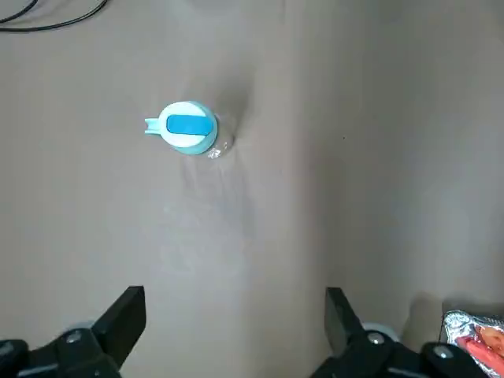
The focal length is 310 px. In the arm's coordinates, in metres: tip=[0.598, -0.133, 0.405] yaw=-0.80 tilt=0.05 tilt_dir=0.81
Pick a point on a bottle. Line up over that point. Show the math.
Bottle: pixel (187, 125)
Going straight down, the gripper lands at: (253, 203)
Error right in the picture ≈ -0.072 m
Error up in the picture ≈ 0.113 m
Picture right, in the arm's axes = (cos(yaw), sin(yaw)) = (cos(-0.80), sin(-0.80)) = (0.697, -0.717)
Picture up, in the arm's axes = (-sin(yaw), cos(yaw)) = (0.717, 0.697)
Move = error right × picture right + error up × picture up = -0.072 × (0.697, -0.717) + 0.113 × (0.717, 0.697) = (0.031, 0.130) m
Goal = tip + move = (0.598, -0.133) + (0.031, 0.130) = (0.629, -0.003) m
Length of the move = √(0.031² + 0.130²) = 0.134 m
Lined up before the move (within 0.02 m)? 0.134 ≥ 0.02, so no
